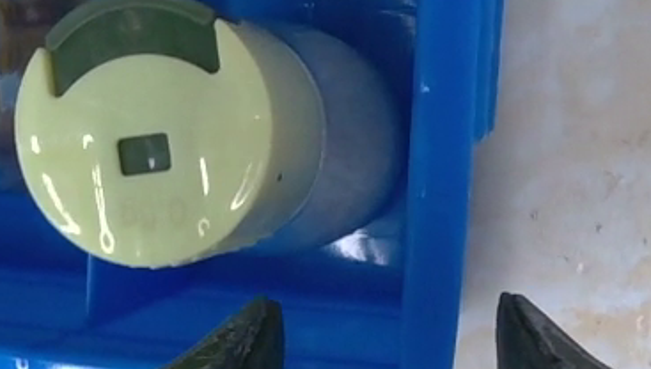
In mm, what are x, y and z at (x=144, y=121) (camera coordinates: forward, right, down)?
(133, -30, -10)

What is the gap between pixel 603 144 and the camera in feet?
0.725

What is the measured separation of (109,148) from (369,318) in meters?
0.103

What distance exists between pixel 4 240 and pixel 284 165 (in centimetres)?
16.5

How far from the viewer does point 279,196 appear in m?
0.139

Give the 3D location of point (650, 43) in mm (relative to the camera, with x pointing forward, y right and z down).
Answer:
(216, 95, -41)

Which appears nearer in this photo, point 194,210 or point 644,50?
point 194,210

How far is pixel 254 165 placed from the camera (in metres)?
0.129

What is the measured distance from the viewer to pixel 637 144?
0.218 metres

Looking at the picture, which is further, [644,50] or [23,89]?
[644,50]

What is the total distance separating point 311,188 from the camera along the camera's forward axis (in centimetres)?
15.7

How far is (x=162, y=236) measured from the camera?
0.439 feet

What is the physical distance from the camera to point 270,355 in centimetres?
13.1

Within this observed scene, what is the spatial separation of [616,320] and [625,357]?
12mm

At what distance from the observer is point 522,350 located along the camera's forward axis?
114 mm

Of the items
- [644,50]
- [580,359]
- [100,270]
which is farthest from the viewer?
[644,50]

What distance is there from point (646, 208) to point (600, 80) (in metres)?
0.040

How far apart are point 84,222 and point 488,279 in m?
0.133

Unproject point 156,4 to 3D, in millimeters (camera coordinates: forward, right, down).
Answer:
(133, -28, -30)

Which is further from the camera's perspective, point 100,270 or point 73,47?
point 100,270

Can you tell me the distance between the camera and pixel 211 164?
5.15 inches

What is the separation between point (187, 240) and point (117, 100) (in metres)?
0.026

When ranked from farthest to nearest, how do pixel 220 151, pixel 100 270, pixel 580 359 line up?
pixel 100 270, pixel 220 151, pixel 580 359
